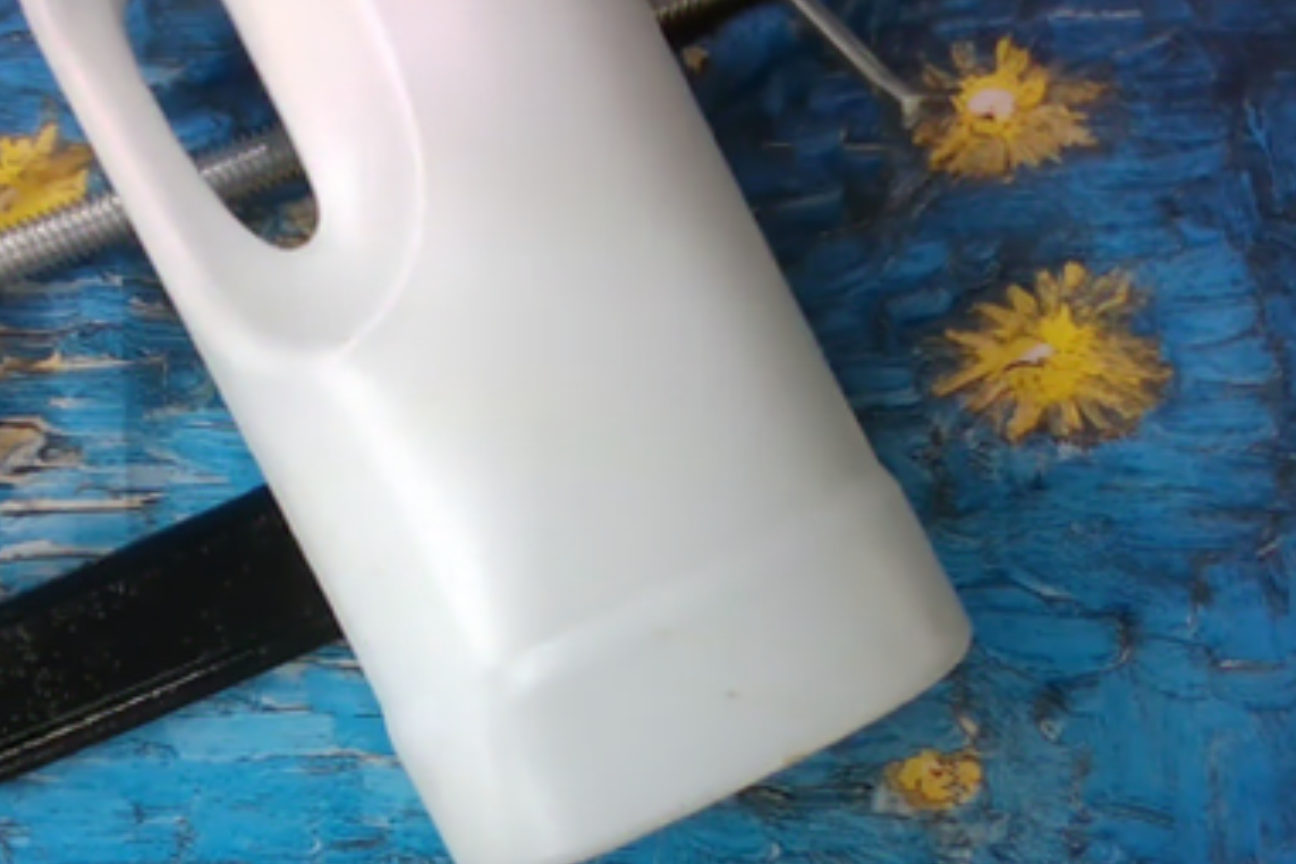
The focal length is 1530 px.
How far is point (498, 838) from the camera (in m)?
0.322
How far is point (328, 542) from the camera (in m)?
0.334
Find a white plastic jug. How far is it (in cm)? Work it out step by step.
Pixel: (613, 539)
Edge pixels: (253, 450), (744, 201)
Apparent size = sqrt((744 - 253)^2 + (450 - 201)^2) = 551 px
Actual size ≈ 11.9 cm
Depth = focal length * actual size / apparent size = 1530 * 11.9 / 551 = 33.0 cm
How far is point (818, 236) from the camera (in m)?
0.421
